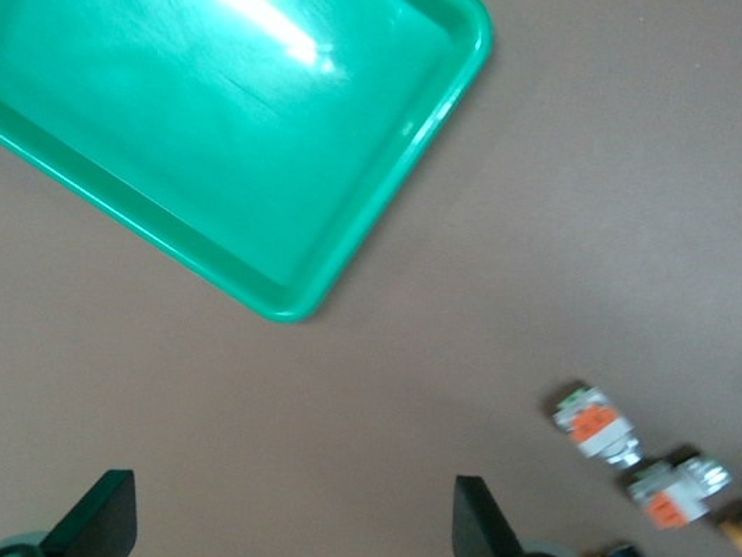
In gripper coordinates, the vertical delta from the gripper's pointing axis to the green tray @ (x=243, y=108) is 18.0 cm up.
The lateral shift required before the jaws line up with the green tray @ (x=243, y=108) is 5.1 cm to the left.
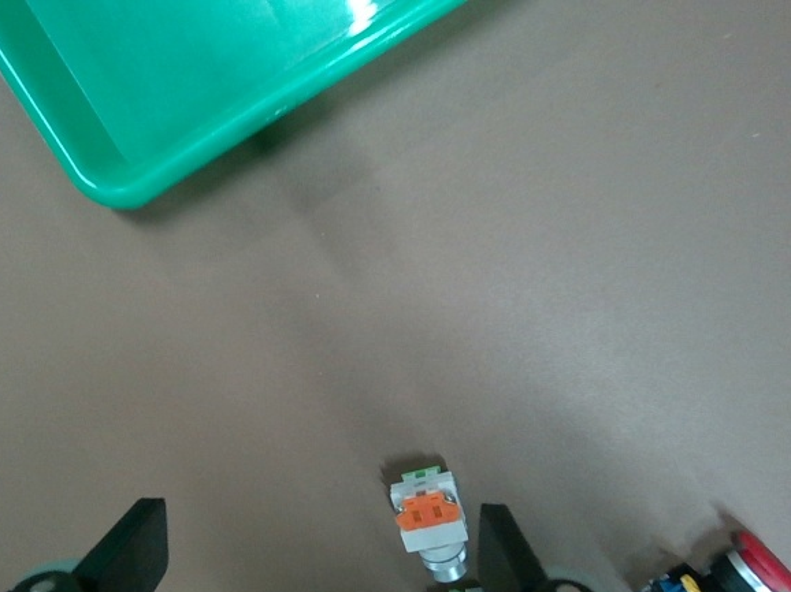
In gripper coordinates, the vertical delta from the gripper's pointing axis to the green tray @ (x=138, y=89) is 17.8 cm up.
The lateral shift required before the jaws line up with the green tray @ (x=138, y=89) is 10.2 cm to the left.
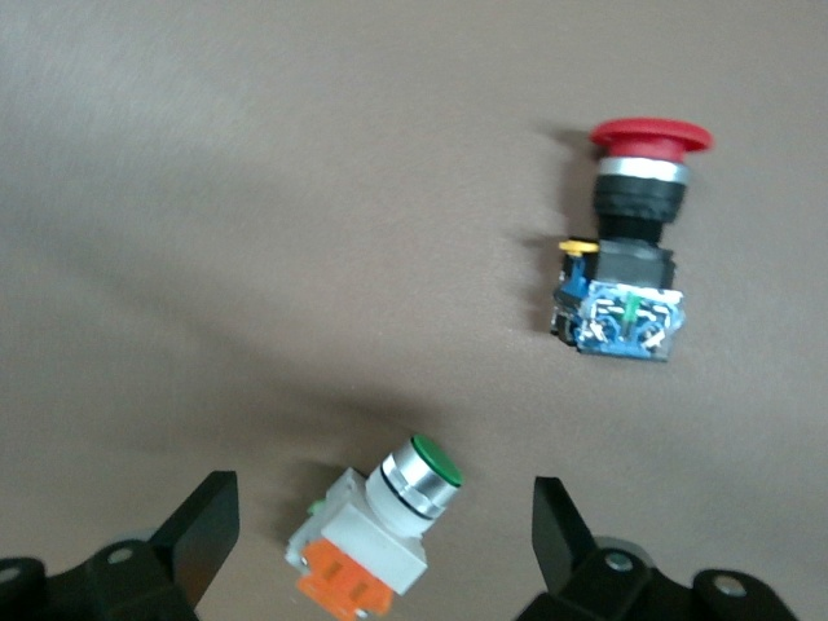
In gripper coordinates, the vertical delta from the gripper's pointing axis to the green button @ (x=427, y=449) is 1.4 cm up.
The lateral shift required before the jaws line up with the green button @ (x=427, y=449) is 1.4 cm to the right.
